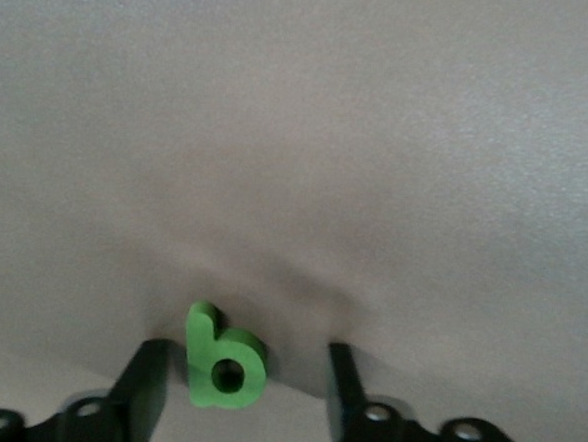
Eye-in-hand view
- How far back from the lens is the spot at <128, 272>, in cm? No need to be exact. Use a full sentence.
- The camera's distance to the spot at <128, 272> comes out to 14 centimeters.
- Looking at this photo, what's the depth of the spot at <569, 233>, in cm? No need to be exact. Use a full sentence.
- The estimated depth of the spot at <569, 233> from the camera is 14 centimeters.
- How far off is the spot at <529, 107> from whoever took this picture, in cm? No need to be exact. Use a full sentence.
- The depth of the spot at <529, 107> is 13 centimeters.
- The spot at <280, 113> is how far from the camera, in cm? No need to be exact. Use a full sentence.
- The distance between the lens and the spot at <280, 113> is 13 centimeters.
- What depth does the camera see the spot at <314, 222> at, in cm? No need to be exact. Use a full sentence.
- Seen from the camera, the spot at <314, 222> lies at a depth of 14 centimeters.
- how far away is the spot at <313, 214> from the camera in this shot
I need it in cm. No need to be exact. Use a full sentence.
- Looking through the camera, the spot at <313, 214> is about 14 centimeters away.
- How far away does the spot at <192, 396> sit from the point where this was shot, in cm? No need to be exact. Use a full sentence.
- The spot at <192, 396> sits 15 centimeters from the camera.
